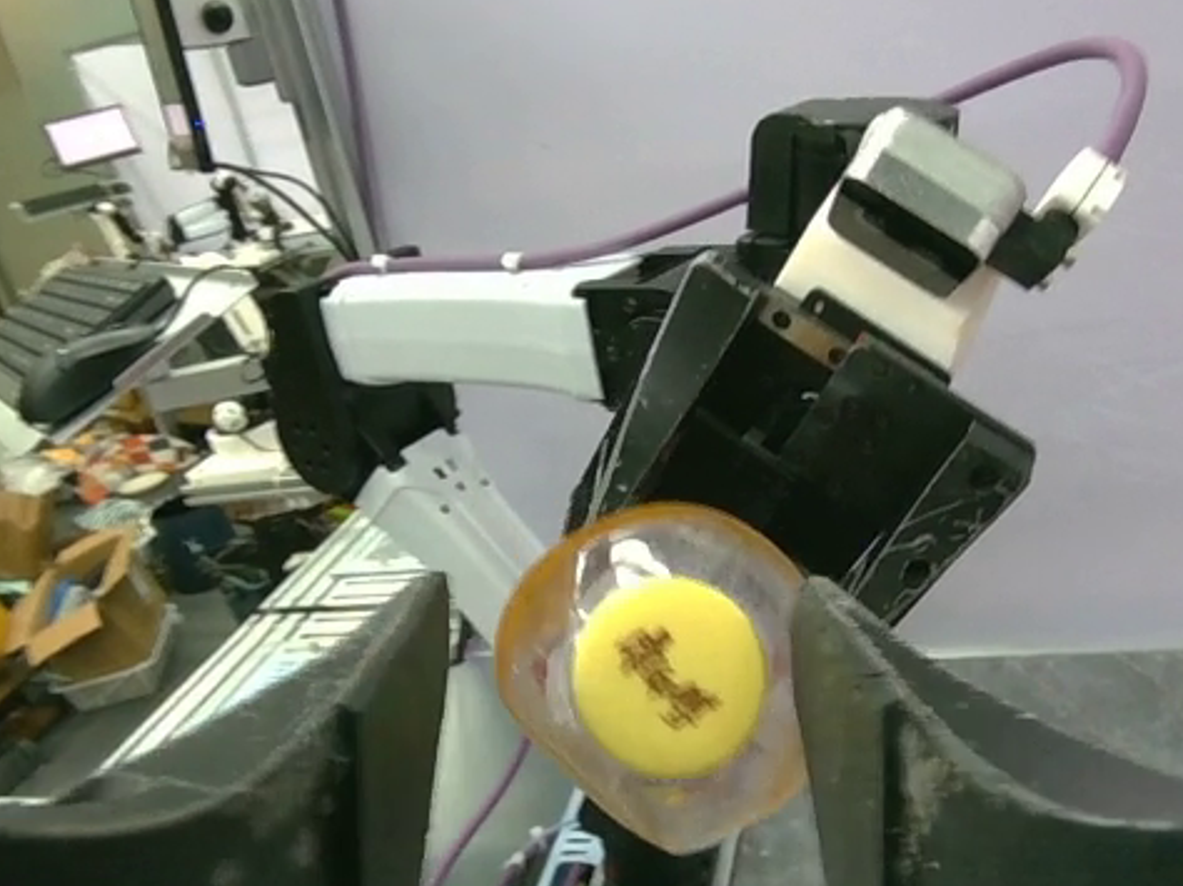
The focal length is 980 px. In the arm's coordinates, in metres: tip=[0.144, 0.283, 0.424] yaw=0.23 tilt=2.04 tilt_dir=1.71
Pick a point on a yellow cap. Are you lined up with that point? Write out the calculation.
Yellow cap: at (670, 660)
Where the gripper would land if lowered straight down: (620, 598)
Gap right in the image ≈ 0.006 m
Gap up in the image ≈ -0.011 m
Image right, in the arm's axes = (cos(yaw), sin(yaw)) = (cos(0.23), sin(0.23)) = (0.974, 0.228)
Image up, in the arm's axes = (-sin(yaw), cos(yaw)) = (-0.228, 0.974)
Move = gap right · image right + gap up · image up = 0.006 · (0.974, 0.228) + (-0.011) · (-0.228, 0.974) = (0.008, -0.009) m
Target = tip + move = (0.144, 0.283) + (0.008, -0.009) = (0.152, 0.274) m
Length of the move = √(0.008² + (-0.009)²) = 0.012 m
Lined up (within 0.02 m)? 0.012 < 0.02, so yes
